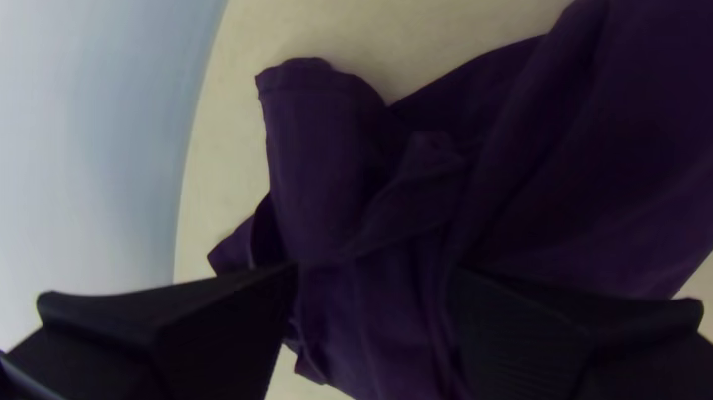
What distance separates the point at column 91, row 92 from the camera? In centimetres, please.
about 27.3 cm
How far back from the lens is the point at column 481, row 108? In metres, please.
about 0.154 m
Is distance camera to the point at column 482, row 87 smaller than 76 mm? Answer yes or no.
no
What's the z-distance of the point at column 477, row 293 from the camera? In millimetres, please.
about 82 mm
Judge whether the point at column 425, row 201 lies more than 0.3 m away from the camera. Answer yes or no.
no
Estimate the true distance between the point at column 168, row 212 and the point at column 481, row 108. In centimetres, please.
about 44.4 cm
